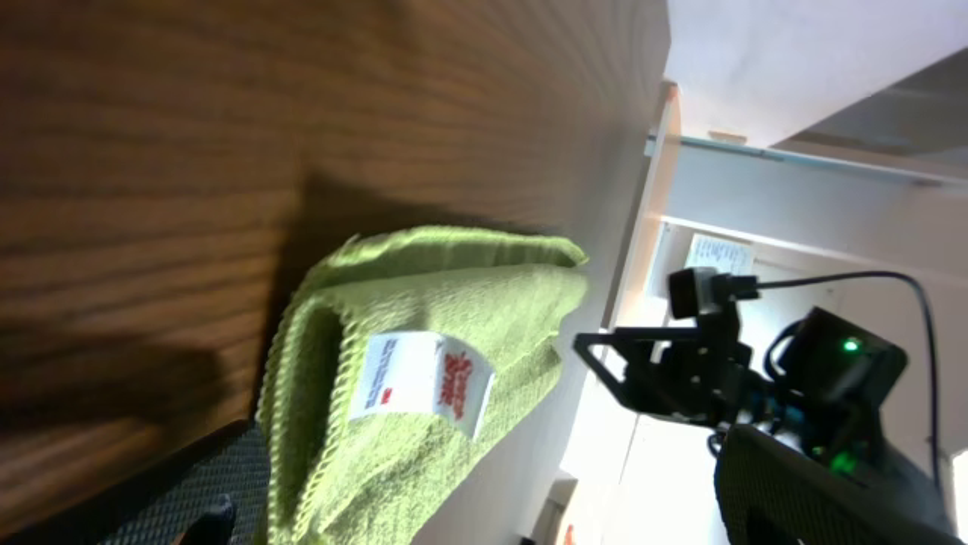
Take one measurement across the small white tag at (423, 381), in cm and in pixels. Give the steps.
Physical size ≈ 2.3 cm
Edges: (419, 412), (432, 332)
Size in pixels = √((432 − 419)² + (412 − 332)²) = 81 px
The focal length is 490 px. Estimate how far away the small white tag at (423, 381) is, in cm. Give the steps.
Distance from the camera = focal length × physical size / size in pixels = 490 × 2.3 / 81 = 13.9 cm
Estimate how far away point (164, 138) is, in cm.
7.8
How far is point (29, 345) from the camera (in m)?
0.068
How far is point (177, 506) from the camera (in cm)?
6.9
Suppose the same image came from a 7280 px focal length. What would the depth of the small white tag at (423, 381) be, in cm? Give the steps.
Distance from the camera = focal length × physical size / size in pixels = 7280 × 2.3 / 81 = 206.7 cm
